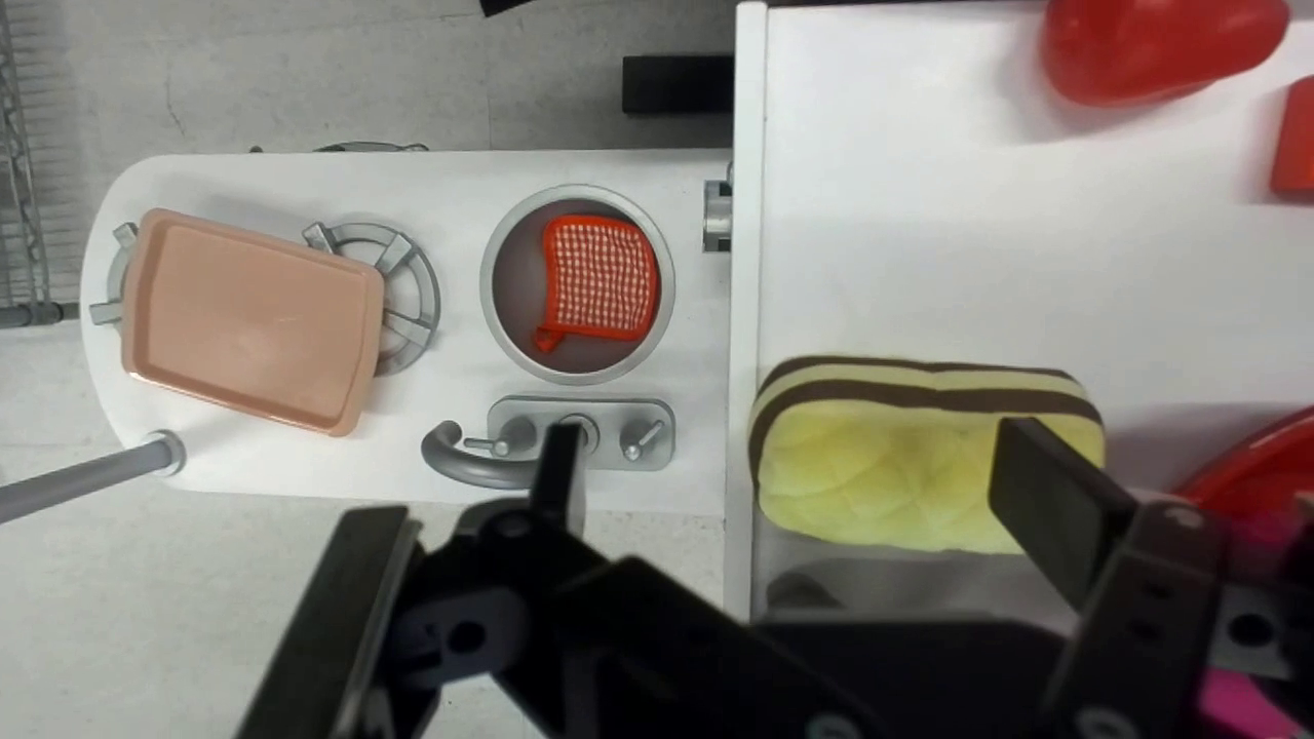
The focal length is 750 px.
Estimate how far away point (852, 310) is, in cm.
23.0
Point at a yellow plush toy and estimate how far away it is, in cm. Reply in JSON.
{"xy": [903, 456], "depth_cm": 18.6}
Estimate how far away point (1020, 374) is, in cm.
19.8
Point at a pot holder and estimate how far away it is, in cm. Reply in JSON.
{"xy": [602, 276], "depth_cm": 64.6}
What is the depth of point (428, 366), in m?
0.641
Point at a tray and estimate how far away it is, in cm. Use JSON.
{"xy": [250, 320], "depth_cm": 62.5}
